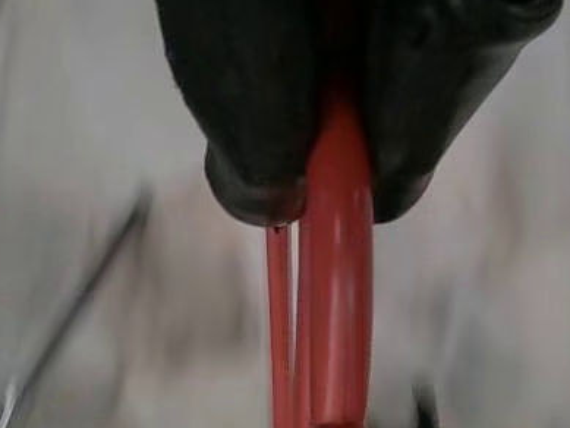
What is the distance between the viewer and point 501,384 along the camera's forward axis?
2.687 ft

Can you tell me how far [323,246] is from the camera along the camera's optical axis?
2.57 inches

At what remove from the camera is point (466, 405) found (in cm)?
84.2

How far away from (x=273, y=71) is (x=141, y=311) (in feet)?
3.11

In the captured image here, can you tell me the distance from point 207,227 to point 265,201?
0.80 metres

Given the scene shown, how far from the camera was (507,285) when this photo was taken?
0.78m

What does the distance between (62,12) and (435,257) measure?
24.42 inches

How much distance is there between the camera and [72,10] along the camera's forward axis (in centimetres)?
83.8

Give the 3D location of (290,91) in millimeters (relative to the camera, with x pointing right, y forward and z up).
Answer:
(1, 62, 13)

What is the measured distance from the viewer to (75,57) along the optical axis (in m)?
0.85

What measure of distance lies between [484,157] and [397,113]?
0.73m

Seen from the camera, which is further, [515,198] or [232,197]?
[515,198]

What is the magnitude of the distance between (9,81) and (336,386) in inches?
37.75

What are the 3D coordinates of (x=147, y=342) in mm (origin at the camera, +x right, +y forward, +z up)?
(-236, 981, -219)

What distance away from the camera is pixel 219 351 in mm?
939

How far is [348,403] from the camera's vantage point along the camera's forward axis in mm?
64

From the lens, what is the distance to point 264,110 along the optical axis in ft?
0.21

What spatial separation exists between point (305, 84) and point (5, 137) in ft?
3.22

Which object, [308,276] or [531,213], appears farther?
[531,213]

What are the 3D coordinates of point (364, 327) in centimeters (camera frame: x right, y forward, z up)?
(0.9, 6.5, -1.3)

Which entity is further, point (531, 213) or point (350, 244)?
point (531, 213)
